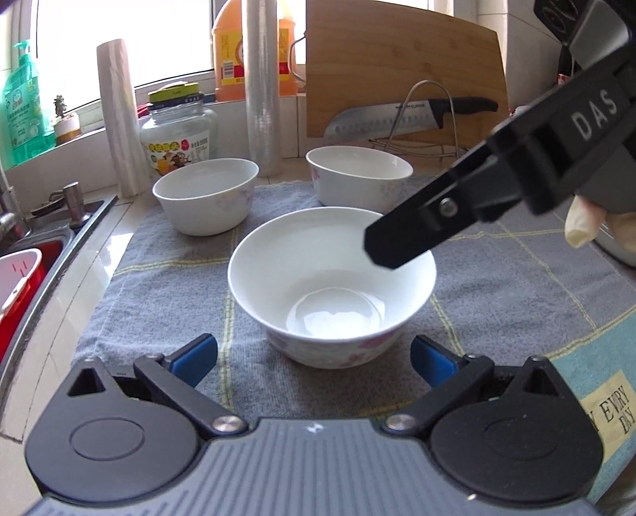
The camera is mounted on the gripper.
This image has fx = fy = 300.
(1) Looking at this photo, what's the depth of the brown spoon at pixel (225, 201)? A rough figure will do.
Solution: not found
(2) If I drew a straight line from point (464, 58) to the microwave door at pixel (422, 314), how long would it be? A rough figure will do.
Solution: not in frame
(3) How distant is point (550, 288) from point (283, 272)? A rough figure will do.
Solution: about 24 centimetres
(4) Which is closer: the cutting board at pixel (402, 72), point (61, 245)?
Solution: point (61, 245)
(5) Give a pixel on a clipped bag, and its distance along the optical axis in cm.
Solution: no clipped bag in this image
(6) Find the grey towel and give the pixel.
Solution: (517, 302)
